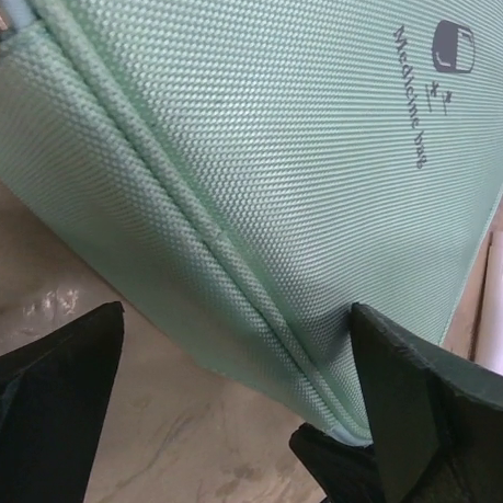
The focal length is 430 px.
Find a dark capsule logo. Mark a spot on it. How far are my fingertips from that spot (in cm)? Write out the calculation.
Where the fingertips would meet: at (234, 314), depth ≈ 14.8 cm
Dark capsule logo: at (454, 39), depth ≈ 17.3 cm
Ahead = object depth - fingertip depth = 17.3 - 14.8 = 2.5 cm
Right of the fingertips ≈ 8.8 cm
Down from the fingertips ≈ -10.8 cm
Total distance = √(ahead² + right² + down²) = √(2.5² + 8.8² + (-10.8)²) = 14.2 cm
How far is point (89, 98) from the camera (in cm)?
8.7
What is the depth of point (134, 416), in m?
0.200
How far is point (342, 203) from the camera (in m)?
0.131
